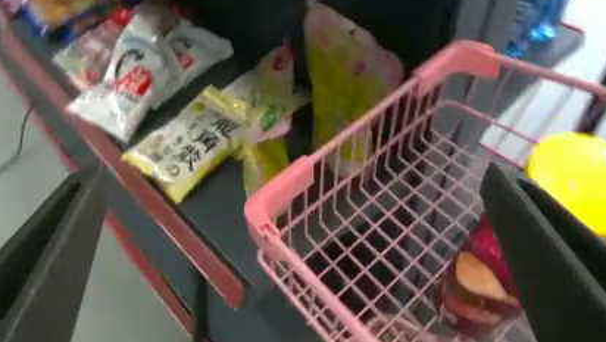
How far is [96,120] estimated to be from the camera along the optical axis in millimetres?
709

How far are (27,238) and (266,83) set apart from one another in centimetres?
46.6

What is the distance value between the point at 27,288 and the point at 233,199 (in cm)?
54.8

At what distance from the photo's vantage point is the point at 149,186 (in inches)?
25.27

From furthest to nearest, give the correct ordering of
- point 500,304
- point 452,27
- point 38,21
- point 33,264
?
1. point 38,21
2. point 452,27
3. point 500,304
4. point 33,264

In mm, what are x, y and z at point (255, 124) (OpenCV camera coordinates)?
(-50, -47, 493)

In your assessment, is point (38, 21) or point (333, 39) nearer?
point (333, 39)

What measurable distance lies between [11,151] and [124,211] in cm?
52.3

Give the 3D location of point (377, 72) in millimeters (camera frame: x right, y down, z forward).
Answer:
(76, -102, 525)

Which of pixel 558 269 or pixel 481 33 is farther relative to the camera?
pixel 481 33

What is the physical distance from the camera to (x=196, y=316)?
895 mm

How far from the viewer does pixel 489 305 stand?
0.375 metres

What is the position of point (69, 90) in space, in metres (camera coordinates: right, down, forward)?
(-0.395, -0.136, 0.788)

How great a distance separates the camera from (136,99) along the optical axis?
2.329ft

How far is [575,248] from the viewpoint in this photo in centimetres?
10.0

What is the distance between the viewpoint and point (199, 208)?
0.619 meters

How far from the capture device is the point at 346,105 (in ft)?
1.900

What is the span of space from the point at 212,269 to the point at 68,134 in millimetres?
882

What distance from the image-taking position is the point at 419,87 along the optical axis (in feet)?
1.533

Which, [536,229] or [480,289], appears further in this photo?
[480,289]

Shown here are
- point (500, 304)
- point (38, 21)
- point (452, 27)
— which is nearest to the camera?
point (500, 304)

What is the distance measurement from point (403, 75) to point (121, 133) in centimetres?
41.9

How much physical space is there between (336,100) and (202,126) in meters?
0.203
